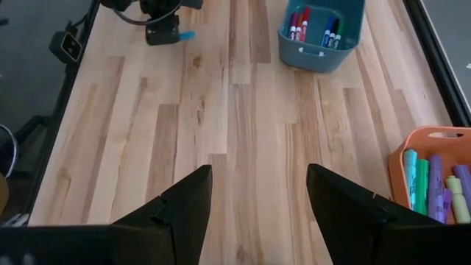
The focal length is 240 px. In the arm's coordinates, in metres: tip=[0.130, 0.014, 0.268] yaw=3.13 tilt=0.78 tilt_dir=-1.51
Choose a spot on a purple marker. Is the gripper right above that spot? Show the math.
Purple marker: at (436, 188)
Spot straight below the gripper: (258, 218)
Offset right in the image ≈ 0.272 m
Offset up in the image ≈ 0.042 m
Image right, in the arm's axes = (cos(yaw), sin(yaw)) = (cos(3.13), sin(3.13)) = (-1.000, 0.012)
Image up, in the arm's axes = (-sin(yaw), cos(yaw)) = (-0.012, -1.000)
Move = offset right * image right + offset up * image up = 0.272 * (-1.000, 0.012) + 0.042 * (-0.012, -1.000) = (-0.273, -0.039) m
Target = tip + move = (0.130, 0.014) + (-0.273, -0.039) = (-0.143, -0.025) m
Length of the move = sqrt((-0.273)^2 + (-0.039)^2) = 0.276 m
Lined up (within 0.02 m)? 0.276 >= 0.02, so no
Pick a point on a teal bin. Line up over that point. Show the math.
Teal bin: at (305, 54)
Spot straight below the gripper: (258, 218)
Offset right in the image ≈ 0.091 m
Offset up in the image ≈ 0.277 m
Image right, in the arm's axes = (cos(yaw), sin(yaw)) = (cos(3.13), sin(3.13)) = (-1.000, 0.012)
Image up, in the arm's axes = (-sin(yaw), cos(yaw)) = (-0.012, -1.000)
Move = offset right * image right + offset up * image up = 0.091 * (-1.000, 0.012) + 0.277 * (-0.012, -1.000) = (-0.094, -0.276) m
Target = tip + move = (0.130, 0.014) + (-0.094, -0.276) = (0.036, -0.262) m
Length of the move = sqrt((-0.094)^2 + (-0.276)^2) = 0.292 m
Lined up before the move (within 0.02 m)? 0.292 >= 0.02, so no
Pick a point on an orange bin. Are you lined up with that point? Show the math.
Orange bin: at (449, 144)
Spot straight below the gripper: (258, 218)
Offset right in the image ≈ 0.298 m
Offset up in the image ≈ 0.105 m
Image right, in the arm's axes = (cos(yaw), sin(yaw)) = (cos(3.13), sin(3.13)) = (-1.000, 0.012)
Image up, in the arm's axes = (-sin(yaw), cos(yaw)) = (-0.012, -1.000)
Move = offset right * image right + offset up * image up = 0.298 * (-1.000, 0.012) + 0.105 * (-0.012, -1.000) = (-0.299, -0.101) m
Target = tip + move = (0.130, 0.014) + (-0.299, -0.101) = (-0.169, -0.087) m
Length of the move = sqrt((-0.299)^2 + (-0.101)^2) = 0.316 m
Lined up (within 0.02 m)? 0.316 >= 0.02, so no
